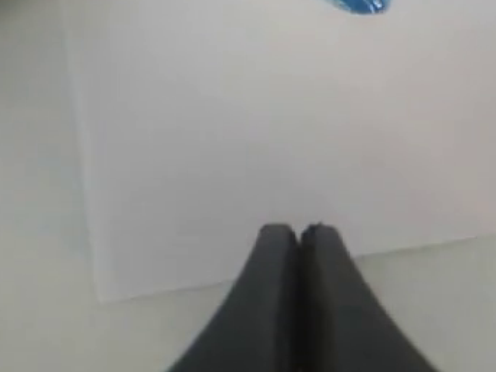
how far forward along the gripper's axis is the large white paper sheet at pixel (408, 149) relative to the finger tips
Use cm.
6.7 centimeters ahead.
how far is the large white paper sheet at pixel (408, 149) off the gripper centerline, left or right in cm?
Best guess: 2.9 centimeters right.
